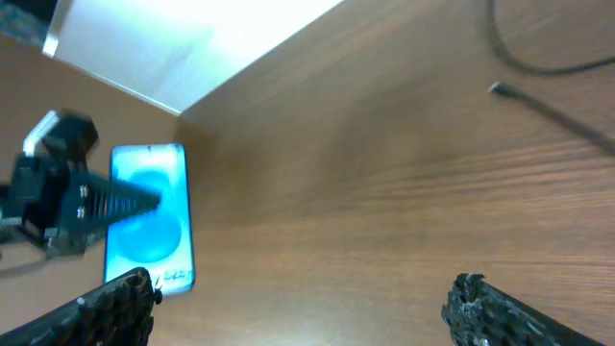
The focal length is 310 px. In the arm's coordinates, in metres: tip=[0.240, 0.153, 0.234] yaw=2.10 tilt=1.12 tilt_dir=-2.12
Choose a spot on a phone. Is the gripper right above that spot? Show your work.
Phone: pixel (150, 238)
Spot straight below the gripper: (515, 318)
Gap right in the image ≈ -0.234 m
Gap up in the image ≈ 0.065 m
Image right, in the arm's axes = (cos(yaw), sin(yaw)) = (cos(2.10), sin(2.10)) = (-0.505, 0.863)
Image up, in the arm's axes = (-sin(yaw), cos(yaw)) = (-0.863, -0.505)
Move = gap right × image right + gap up × image up = -0.234 × (-0.505, 0.863) + 0.065 × (-0.863, -0.505) = (0.062, -0.235) m
Target = tip + move = (0.240, 0.153) + (0.062, -0.235) = (0.302, -0.082) m
Distance to move = √(0.062² + (-0.235)²) = 0.243 m
Lined up (within 0.02 m)? 0.243 ≥ 0.02, so no
